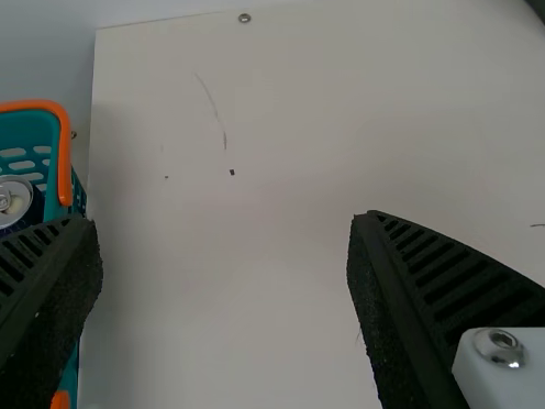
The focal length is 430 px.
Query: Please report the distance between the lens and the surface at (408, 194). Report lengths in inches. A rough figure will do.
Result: 14
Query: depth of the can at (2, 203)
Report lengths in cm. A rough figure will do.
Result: 35
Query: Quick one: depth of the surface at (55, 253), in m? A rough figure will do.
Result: 0.10
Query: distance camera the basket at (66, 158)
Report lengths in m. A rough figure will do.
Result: 0.31
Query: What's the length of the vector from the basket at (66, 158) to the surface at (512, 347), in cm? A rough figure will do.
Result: 31
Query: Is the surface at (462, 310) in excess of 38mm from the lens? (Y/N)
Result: Y
